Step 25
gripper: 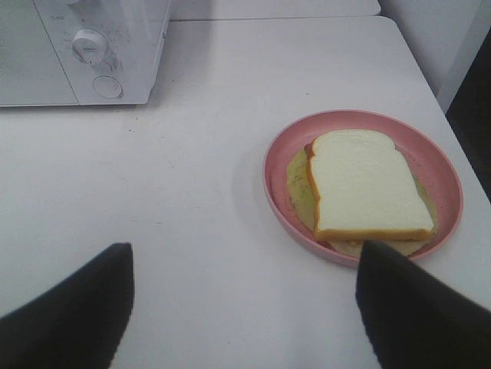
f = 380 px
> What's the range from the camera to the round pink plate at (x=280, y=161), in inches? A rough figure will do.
18 inches
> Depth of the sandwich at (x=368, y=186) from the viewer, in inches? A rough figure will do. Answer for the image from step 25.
15 inches
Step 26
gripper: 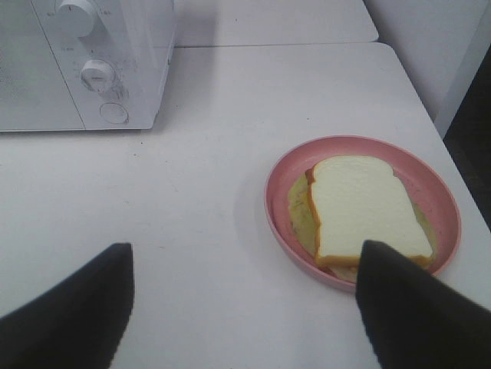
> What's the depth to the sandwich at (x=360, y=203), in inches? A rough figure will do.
16 inches
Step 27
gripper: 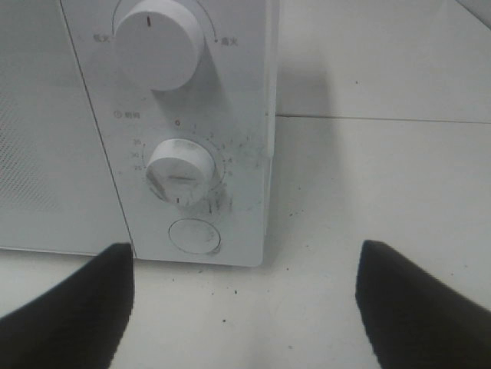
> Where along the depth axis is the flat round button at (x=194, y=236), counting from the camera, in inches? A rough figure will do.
10 inches
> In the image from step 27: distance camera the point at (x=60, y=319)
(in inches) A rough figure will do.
3 inches
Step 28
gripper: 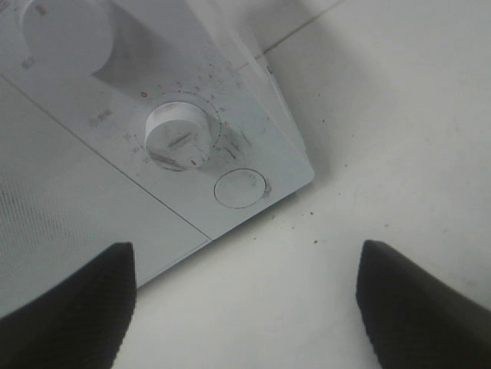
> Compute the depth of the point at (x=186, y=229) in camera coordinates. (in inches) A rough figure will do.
11 inches
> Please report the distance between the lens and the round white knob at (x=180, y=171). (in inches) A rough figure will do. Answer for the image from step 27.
8 inches
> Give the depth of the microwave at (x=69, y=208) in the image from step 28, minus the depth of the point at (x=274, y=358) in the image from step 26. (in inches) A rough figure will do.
-4 inches
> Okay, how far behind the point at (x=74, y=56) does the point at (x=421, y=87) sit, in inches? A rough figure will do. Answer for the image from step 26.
8 inches
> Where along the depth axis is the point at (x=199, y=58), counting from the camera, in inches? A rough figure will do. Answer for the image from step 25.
24 inches
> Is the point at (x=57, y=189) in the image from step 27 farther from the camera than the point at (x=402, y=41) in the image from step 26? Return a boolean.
false
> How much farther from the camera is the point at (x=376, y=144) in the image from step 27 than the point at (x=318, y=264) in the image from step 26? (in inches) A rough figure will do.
3 inches
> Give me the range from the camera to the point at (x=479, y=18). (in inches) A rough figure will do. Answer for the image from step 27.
31 inches
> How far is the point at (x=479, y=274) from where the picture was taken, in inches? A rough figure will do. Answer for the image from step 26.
16 inches
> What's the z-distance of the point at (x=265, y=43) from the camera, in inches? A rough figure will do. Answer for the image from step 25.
25 inches
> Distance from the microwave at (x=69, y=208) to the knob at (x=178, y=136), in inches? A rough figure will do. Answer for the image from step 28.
4 inches
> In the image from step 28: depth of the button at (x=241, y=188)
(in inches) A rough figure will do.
10 inches
